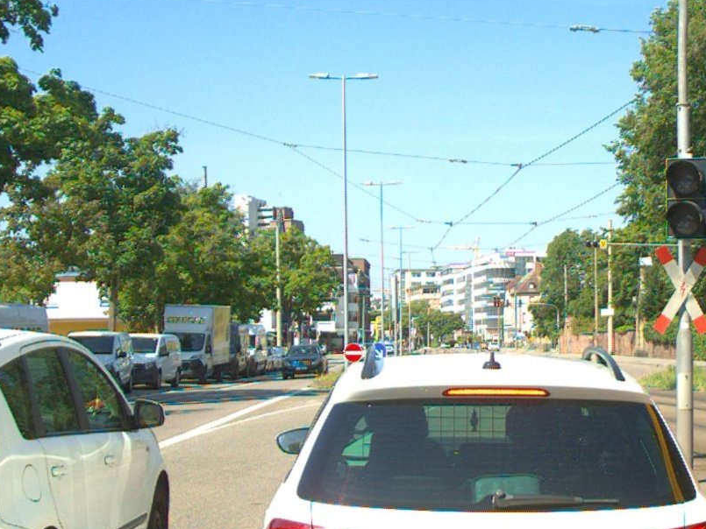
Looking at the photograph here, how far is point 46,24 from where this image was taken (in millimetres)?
35787

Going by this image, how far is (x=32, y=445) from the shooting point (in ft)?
21.5

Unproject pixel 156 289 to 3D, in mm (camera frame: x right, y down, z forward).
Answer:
(-9023, 1131, 66275)

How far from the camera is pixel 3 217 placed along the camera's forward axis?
4677cm

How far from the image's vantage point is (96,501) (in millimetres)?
7474

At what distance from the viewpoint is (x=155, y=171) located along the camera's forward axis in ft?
186

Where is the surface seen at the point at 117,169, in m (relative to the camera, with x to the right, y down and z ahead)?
(-9.26, -3.57, 57.26)

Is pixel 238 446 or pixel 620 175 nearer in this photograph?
pixel 238 446

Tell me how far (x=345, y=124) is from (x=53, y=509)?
142 feet

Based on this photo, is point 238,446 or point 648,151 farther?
point 648,151

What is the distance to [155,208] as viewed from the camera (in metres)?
56.6

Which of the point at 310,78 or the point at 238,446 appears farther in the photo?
the point at 310,78

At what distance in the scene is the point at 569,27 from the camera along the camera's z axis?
2089cm

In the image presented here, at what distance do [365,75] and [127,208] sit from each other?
12905 millimetres

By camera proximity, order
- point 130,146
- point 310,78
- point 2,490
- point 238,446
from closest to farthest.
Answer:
point 2,490, point 238,446, point 310,78, point 130,146

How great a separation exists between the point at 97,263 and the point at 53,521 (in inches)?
1981

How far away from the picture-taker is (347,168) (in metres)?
49.3

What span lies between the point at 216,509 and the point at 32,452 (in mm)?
6410

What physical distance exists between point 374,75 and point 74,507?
42.9 metres

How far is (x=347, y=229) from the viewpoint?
49208 mm

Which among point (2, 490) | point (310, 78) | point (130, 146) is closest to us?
point (2, 490)

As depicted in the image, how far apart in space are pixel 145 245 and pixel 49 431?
48.4m

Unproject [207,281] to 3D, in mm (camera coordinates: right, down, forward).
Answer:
(-7590, 877, 75188)
